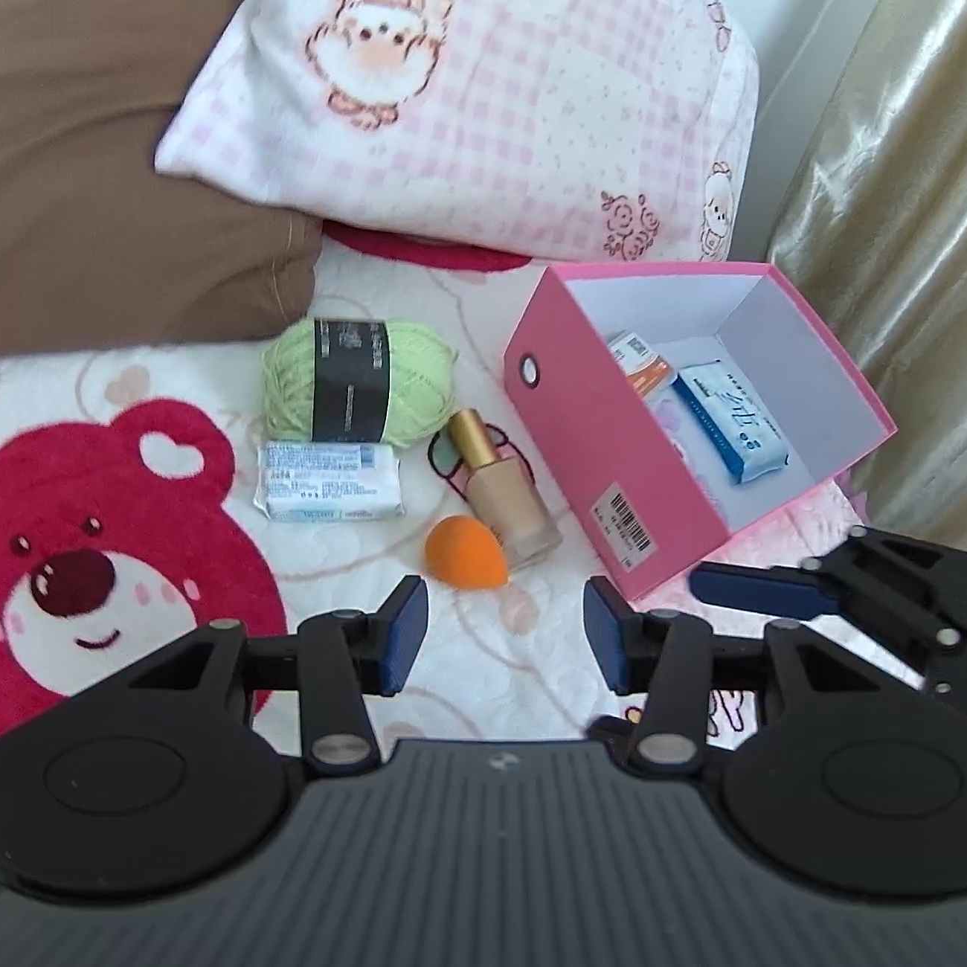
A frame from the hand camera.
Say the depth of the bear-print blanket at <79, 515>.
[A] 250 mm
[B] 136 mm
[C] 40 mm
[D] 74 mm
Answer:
[A]
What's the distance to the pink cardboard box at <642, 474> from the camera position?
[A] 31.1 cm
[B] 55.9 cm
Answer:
[A]
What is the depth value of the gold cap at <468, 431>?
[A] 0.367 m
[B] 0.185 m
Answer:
[A]
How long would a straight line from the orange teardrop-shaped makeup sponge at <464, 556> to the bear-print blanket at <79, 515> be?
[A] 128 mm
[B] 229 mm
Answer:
[B]
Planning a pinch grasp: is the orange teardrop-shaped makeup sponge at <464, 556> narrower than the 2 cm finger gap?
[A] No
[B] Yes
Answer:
[A]
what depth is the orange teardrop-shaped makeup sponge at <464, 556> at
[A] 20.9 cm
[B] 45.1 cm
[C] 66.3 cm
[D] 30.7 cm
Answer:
[D]
